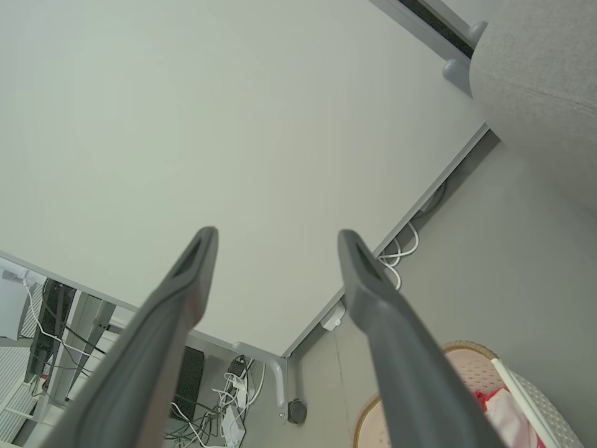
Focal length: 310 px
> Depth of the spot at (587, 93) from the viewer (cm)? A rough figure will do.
Around 23 centimetres.
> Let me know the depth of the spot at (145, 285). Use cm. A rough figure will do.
Around 86 centimetres.
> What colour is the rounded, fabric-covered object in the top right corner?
Light grey.
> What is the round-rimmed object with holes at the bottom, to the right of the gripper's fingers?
A basket.
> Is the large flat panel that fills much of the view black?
No, it's white.
